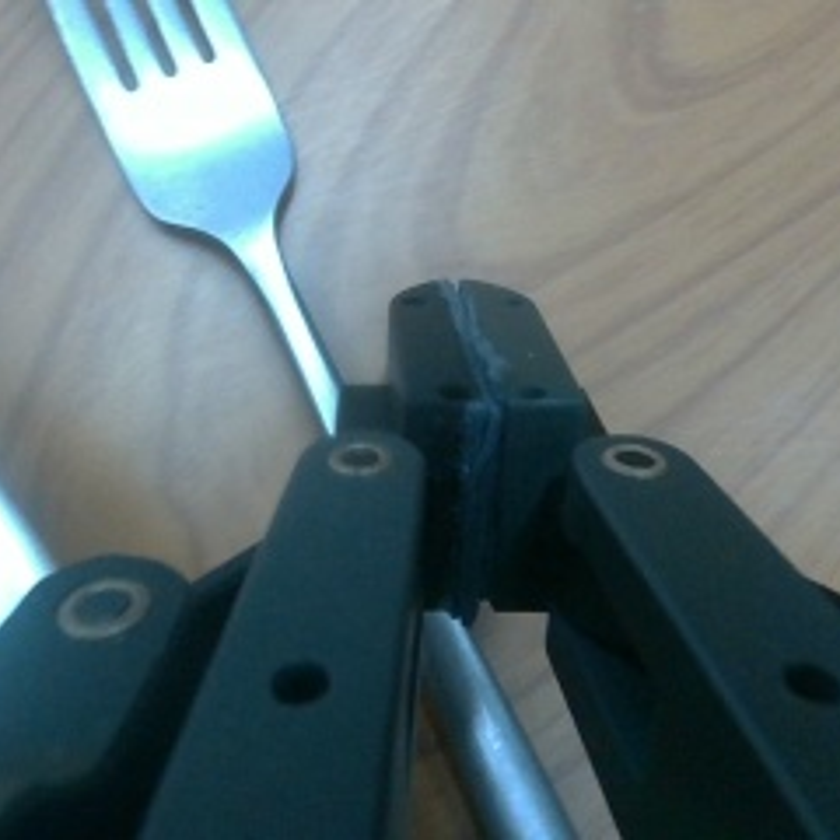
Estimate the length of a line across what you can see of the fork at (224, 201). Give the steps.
True span ~ 1.9 cm
Edges: (172, 226), (292, 170)
Span in pixels = sqrt((292 - 172)**2 + (226 - 170)**2) = 132 px
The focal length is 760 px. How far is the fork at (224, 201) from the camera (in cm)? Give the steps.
Depth = focal length * true span / span in pixels = 760 * 1.9 / 132 = 10.9 cm
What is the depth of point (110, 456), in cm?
10.4
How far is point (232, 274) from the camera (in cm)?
10.9
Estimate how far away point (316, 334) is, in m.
0.11
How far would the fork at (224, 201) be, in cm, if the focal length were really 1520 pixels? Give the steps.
Depth = focal length * true span / span in pixels = 1520 * 1.9 / 132 = 21.9 cm
